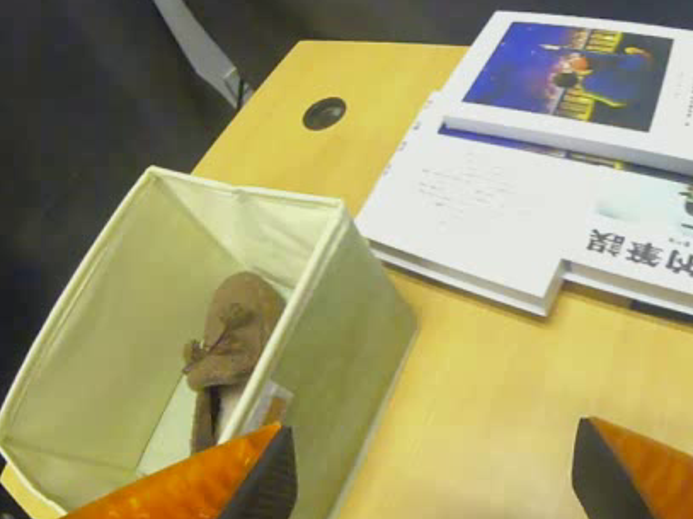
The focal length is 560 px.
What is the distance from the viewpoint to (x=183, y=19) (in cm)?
92.7

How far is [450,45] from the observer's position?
0.683 m

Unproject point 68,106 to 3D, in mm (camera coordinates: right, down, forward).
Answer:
(-499, -290, 864)

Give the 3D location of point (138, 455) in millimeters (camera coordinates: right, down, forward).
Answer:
(-202, 212, 475)

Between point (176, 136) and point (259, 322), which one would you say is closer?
point (259, 322)

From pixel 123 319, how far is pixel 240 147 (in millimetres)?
346

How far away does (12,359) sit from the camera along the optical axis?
36.70 inches

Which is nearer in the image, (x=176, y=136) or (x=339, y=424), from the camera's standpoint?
(x=339, y=424)

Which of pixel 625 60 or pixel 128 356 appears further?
pixel 128 356

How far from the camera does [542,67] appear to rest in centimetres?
41.4

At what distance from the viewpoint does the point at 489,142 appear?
16.79 inches

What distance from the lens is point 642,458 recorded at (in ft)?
0.360

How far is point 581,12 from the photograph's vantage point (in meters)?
0.530

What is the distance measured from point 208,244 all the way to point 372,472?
0.842ft

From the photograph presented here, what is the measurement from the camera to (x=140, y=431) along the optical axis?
0.471 metres

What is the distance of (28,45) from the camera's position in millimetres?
758

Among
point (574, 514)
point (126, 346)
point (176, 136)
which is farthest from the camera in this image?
point (176, 136)

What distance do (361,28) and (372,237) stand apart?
18.76 inches

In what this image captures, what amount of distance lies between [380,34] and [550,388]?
0.602 metres

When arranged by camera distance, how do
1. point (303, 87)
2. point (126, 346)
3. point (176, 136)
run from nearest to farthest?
point (126, 346)
point (303, 87)
point (176, 136)

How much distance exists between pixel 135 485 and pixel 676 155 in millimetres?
367

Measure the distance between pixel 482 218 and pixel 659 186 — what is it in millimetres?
131

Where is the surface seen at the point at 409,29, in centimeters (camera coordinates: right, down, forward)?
(7.7, -35.7, 69.6)
